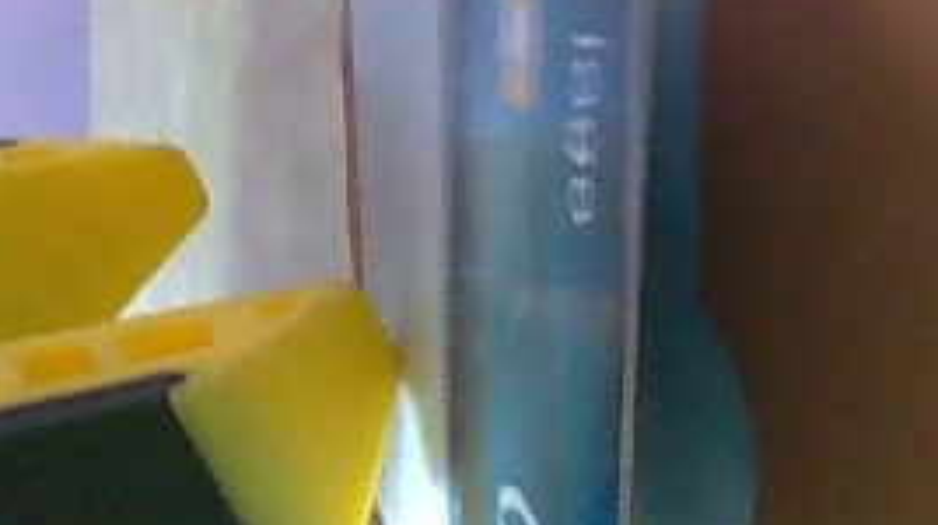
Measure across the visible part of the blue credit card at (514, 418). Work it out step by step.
True size ≈ 1.2 cm
Edge pixels: (450, 419), (632, 417)
Size in the image = √((632 − 450)² + (419 − 417)²) = 182 px
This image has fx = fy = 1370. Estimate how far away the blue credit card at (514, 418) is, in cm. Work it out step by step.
Distance from the camera = focal length × true size ÷ size in the image = 1370 × 1.2 ÷ 182 = 9.0 cm
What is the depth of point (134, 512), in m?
0.133
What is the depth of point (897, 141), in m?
0.092
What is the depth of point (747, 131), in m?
0.107
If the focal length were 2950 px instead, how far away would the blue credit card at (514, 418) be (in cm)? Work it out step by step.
Distance from the camera = focal length × true size ÷ size in the image = 2950 × 1.2 ÷ 182 = 19.5 cm
